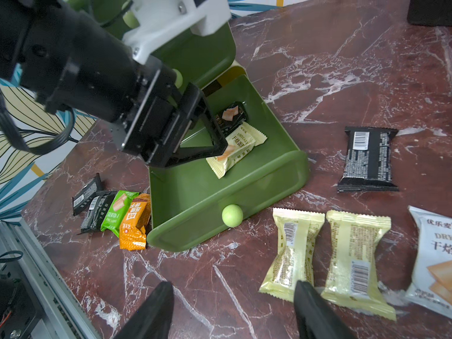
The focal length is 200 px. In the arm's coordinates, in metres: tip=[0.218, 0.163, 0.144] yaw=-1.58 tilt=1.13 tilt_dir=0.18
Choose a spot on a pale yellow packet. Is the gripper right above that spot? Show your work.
Pale yellow packet: at (298, 224)
Spot straight below the gripper: (285, 313)
Error right in the picture ~ 0.028 m
Error up in the picture ~ 0.071 m
Picture right, in the arm's axes = (cos(yaw), sin(yaw)) = (cos(-1.58), sin(-1.58)) = (-0.009, -1.000)
Picture up, in the arm's axes = (-sin(yaw), cos(yaw)) = (1.000, -0.009)
Move = error right * picture right + error up * picture up = 0.028 * (-0.009, -1.000) + 0.071 * (1.000, -0.009) = (0.071, -0.029) m
New position = tip + move = (0.218, 0.163) + (0.071, -0.029) = (0.289, 0.134) m
Distance to move = sqrt(0.071**2 + (-0.029)**2) = 0.077 m
Lined up (within 0.02 m)? 0.077 >= 0.02, so no
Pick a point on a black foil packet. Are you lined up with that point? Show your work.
Black foil packet: at (367, 161)
Spot straight below the gripper: (285, 313)
Error right in the picture ~ 0.113 m
Error up in the picture ~ 0.129 m
Picture right, in the arm's axes = (cos(yaw), sin(yaw)) = (cos(-1.58), sin(-1.58)) = (-0.009, -1.000)
Picture up, in the arm's axes = (-sin(yaw), cos(yaw)) = (1.000, -0.009)
Move = error right * picture right + error up * picture up = 0.113 * (-0.009, -1.000) + 0.129 * (1.000, -0.009) = (0.128, -0.114) m
New position = tip + move = (0.218, 0.163) + (0.128, -0.114) = (0.346, 0.049) m
Distance to move = sqrt(0.128**2 + (-0.114)**2) = 0.171 m
Lined up (within 0.02 m)? 0.171 >= 0.02, so no
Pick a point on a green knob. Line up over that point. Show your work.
Green knob: at (232, 214)
Spot straight below the gripper: (285, 313)
Error right in the picture ~ -0.037 m
Error up in the picture ~ 0.084 m
Picture right, in the arm's axes = (cos(yaw), sin(yaw)) = (cos(-1.58), sin(-1.58)) = (-0.009, -1.000)
Picture up, in the arm's axes = (-sin(yaw), cos(yaw)) = (1.000, -0.009)
Move = error right * picture right + error up * picture up = -0.037 * (-0.009, -1.000) + 0.084 * (1.000, -0.009) = (0.084, 0.036) m
New position = tip + move = (0.218, 0.163) + (0.084, 0.036) = (0.302, 0.199) m
Distance to move = sqrt(0.084**2 + 0.036**2) = 0.091 m
Lined up already (within 0.02 m)? 0.091 >= 0.02, so no
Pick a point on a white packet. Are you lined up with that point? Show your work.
White packet: at (451, 286)
Spot straight below the gripper: (285, 313)
Error right in the picture ~ 0.129 m
Error up in the picture ~ 0.012 m
Picture right, in the arm's axes = (cos(yaw), sin(yaw)) = (cos(-1.58), sin(-1.58)) = (-0.009, -1.000)
Picture up, in the arm's axes = (-sin(yaw), cos(yaw)) = (1.000, -0.009)
Move = error right * picture right + error up * picture up = 0.129 * (-0.009, -1.000) + 0.012 * (1.000, -0.009) = (0.011, -0.129) m
New position = tip + move = (0.218, 0.163) + (0.011, -0.129) = (0.229, 0.034) m
Distance to move = sqrt(0.011**2 + (-0.129)**2) = 0.129 m
Lined up (within 0.02 m)? 0.129 >= 0.02, so no
